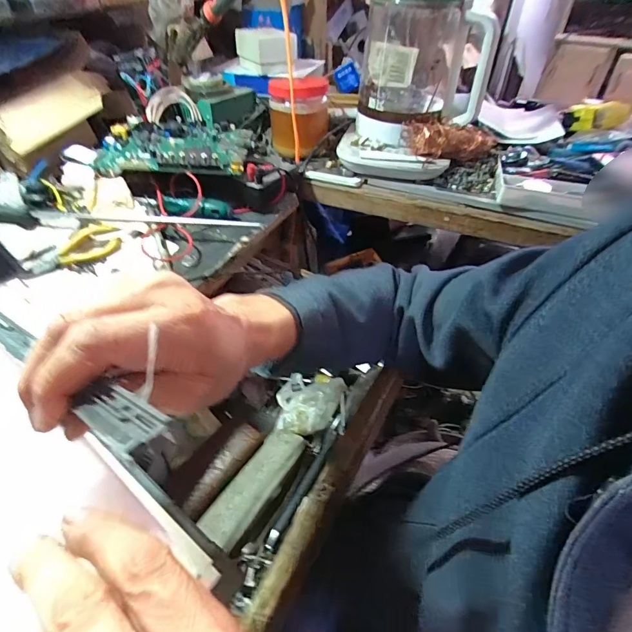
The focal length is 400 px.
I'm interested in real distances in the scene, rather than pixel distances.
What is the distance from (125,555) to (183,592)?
0.025 meters

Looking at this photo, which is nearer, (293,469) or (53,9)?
(293,469)

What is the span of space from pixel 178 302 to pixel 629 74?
2.774m

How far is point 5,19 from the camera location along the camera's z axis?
50.8 cm

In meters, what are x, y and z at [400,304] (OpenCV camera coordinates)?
(0.081, -0.011, 0.379)

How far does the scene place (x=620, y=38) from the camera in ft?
6.682

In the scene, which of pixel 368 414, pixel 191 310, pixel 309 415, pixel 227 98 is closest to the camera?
pixel 191 310

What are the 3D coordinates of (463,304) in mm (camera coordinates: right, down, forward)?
(119, -10, 319)

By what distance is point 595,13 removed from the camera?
6.740 feet

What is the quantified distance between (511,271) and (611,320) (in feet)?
0.362

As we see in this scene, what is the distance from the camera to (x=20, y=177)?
21.88 inches

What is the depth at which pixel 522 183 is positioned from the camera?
51.9 cm

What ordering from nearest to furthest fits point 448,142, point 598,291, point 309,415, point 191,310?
1. point 191,310
2. point 598,291
3. point 309,415
4. point 448,142

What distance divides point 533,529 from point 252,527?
0.304 metres

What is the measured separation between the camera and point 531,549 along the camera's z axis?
18.9 cm

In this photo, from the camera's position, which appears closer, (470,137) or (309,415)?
(309,415)

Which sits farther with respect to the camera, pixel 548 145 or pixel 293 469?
pixel 548 145

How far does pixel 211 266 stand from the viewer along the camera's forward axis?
1.534 ft

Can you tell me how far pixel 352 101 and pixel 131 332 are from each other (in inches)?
27.99

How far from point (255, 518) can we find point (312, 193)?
1.496 feet

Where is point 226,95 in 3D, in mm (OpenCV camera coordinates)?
(-150, -369, 660)

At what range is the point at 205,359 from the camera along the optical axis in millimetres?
207

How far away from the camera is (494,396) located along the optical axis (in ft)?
0.842
